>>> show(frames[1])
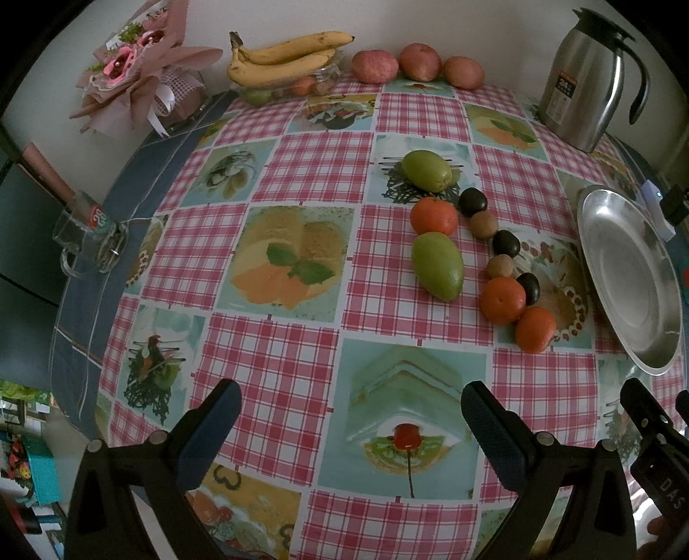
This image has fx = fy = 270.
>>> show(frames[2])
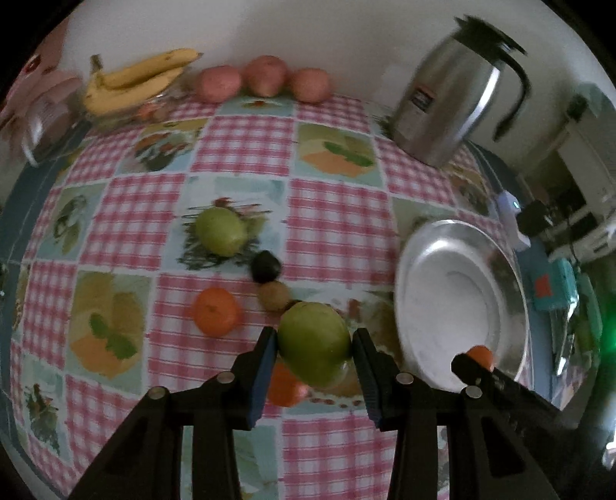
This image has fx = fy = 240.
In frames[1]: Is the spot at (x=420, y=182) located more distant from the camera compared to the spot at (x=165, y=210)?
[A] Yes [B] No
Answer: [B] No
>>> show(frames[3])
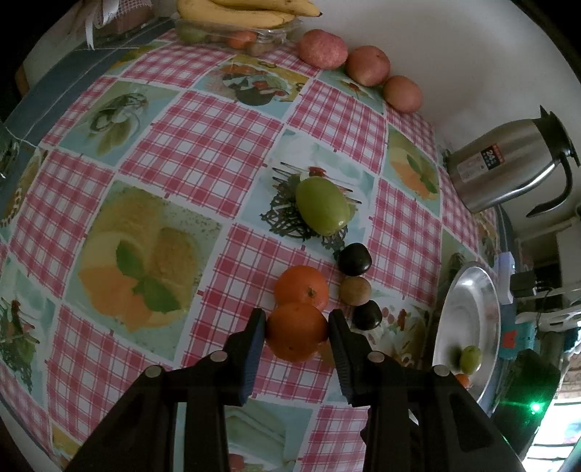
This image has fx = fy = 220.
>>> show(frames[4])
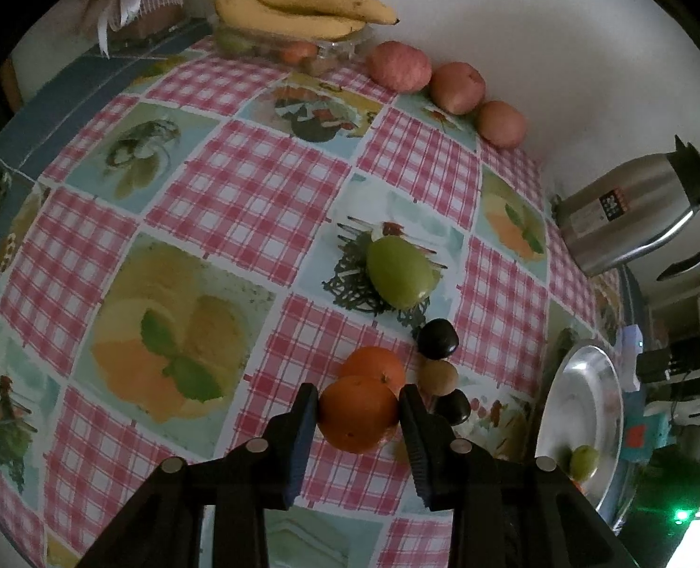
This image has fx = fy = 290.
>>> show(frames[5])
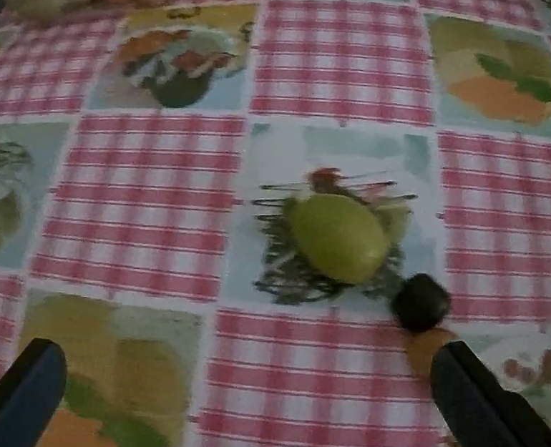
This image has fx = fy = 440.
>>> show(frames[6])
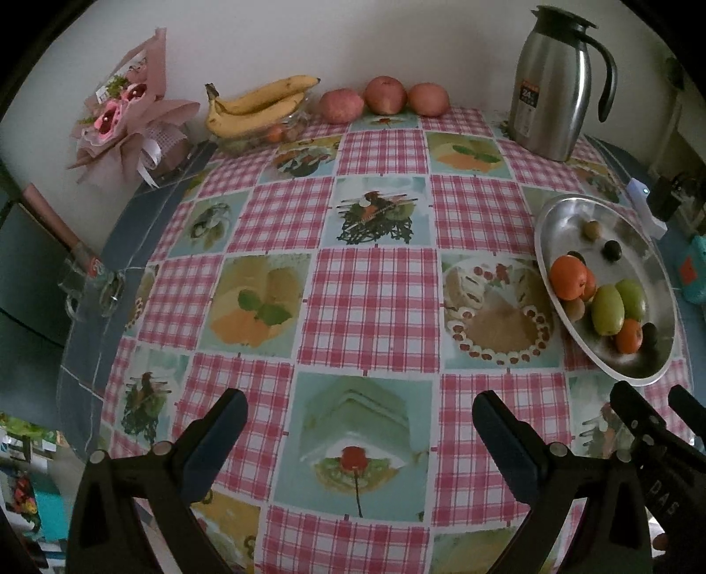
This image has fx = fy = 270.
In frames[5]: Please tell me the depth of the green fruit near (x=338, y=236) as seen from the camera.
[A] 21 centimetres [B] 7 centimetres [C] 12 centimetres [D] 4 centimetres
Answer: [A] 21 centimetres
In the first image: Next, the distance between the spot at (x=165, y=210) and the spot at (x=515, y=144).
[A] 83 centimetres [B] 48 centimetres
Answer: [B] 48 centimetres
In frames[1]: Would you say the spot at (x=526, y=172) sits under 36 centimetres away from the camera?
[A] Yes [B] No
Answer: [A] Yes
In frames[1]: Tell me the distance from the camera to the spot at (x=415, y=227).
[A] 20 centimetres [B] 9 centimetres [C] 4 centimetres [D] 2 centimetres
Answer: [A] 20 centimetres
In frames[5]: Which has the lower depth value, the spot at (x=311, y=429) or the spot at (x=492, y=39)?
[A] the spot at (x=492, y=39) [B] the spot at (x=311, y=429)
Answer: [B] the spot at (x=311, y=429)
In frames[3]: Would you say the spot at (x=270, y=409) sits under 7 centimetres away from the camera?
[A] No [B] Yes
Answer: [A] No
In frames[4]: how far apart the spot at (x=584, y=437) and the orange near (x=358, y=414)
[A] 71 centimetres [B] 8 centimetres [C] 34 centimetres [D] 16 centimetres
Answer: [C] 34 centimetres
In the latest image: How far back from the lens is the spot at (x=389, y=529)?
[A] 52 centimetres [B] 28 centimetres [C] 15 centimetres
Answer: [C] 15 centimetres
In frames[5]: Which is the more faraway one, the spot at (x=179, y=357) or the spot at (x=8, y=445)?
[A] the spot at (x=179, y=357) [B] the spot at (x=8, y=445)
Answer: [A] the spot at (x=179, y=357)
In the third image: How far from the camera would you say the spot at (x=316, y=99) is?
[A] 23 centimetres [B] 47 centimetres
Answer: [A] 23 centimetres
